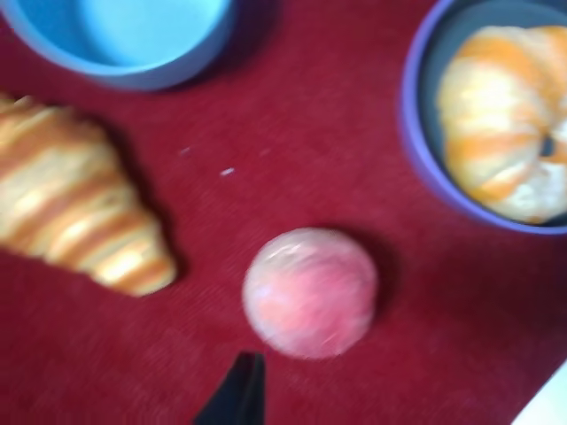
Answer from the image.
Query: What's the camera depth reading for the surface at [221, 266] in cm?
Result: 30.1 centimetres
Query: Which is nearest the camera out of the surface at [552, 212] and the surface at [221, 125]?
Result: the surface at [552, 212]
Query: Length of the straight line joining the surface at [552, 212] and the surface at [179, 198] in cm?
Result: 19.1 centimetres
Query: Along the optical axis, what's the offset from the surface at [58, 179] to the surface at [352, 28] in cm?
Result: 4.6 centimetres
Query: Range to the surface at [179, 198] in cm?
Result: 29.8 centimetres
Query: I'd like the distance from the camera to the surface at [345, 88]. Answer in cm.
Result: 30.4 centimetres
